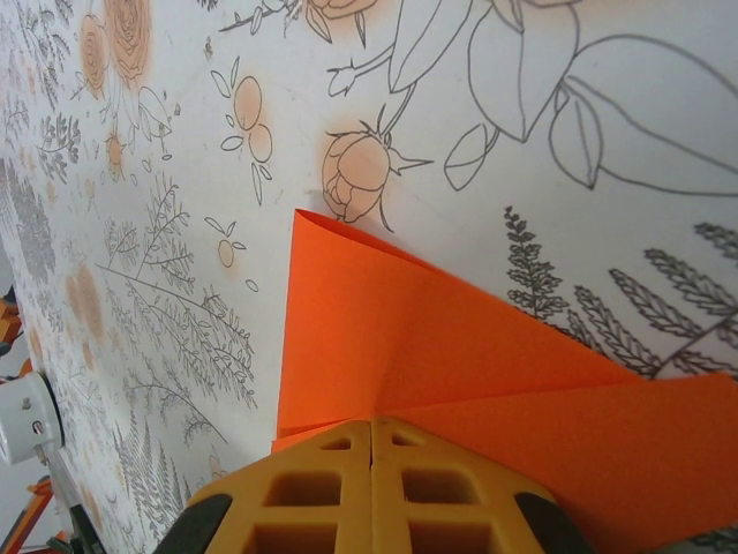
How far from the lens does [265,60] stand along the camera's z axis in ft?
0.320

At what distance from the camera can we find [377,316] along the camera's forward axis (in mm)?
84

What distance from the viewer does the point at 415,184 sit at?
7.5 cm

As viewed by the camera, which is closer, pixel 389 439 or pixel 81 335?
pixel 389 439

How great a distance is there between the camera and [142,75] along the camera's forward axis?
146mm

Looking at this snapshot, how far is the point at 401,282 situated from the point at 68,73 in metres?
0.210

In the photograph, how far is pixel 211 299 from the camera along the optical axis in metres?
0.141

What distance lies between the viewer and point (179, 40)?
0.124m

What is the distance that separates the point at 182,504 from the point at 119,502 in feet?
0.503

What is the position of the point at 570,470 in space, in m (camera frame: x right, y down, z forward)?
(0.028, 0.027, 0.063)

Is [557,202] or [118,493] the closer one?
[557,202]

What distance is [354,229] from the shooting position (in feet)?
0.288

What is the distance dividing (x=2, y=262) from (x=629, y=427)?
71.5 cm

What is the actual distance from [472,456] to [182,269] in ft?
0.381

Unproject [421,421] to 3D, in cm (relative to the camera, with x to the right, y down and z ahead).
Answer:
(0.9, 2.6, 8.1)

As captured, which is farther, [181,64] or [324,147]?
[181,64]

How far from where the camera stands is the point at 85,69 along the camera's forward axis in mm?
185

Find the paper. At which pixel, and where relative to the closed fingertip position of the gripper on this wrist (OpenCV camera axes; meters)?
(461, 346), offset (0.014, -0.023, -0.020)
